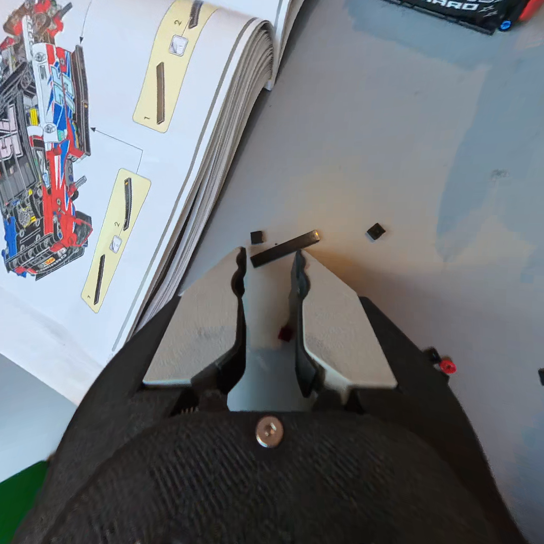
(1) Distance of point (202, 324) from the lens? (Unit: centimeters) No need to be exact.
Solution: 8 centimetres
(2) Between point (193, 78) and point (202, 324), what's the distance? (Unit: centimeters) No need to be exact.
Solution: 13 centimetres
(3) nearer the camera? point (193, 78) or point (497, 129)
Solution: point (193, 78)
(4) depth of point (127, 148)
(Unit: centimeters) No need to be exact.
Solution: 14 centimetres
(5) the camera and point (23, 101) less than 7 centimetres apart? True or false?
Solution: false
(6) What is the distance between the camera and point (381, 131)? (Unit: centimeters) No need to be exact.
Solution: 16 centimetres
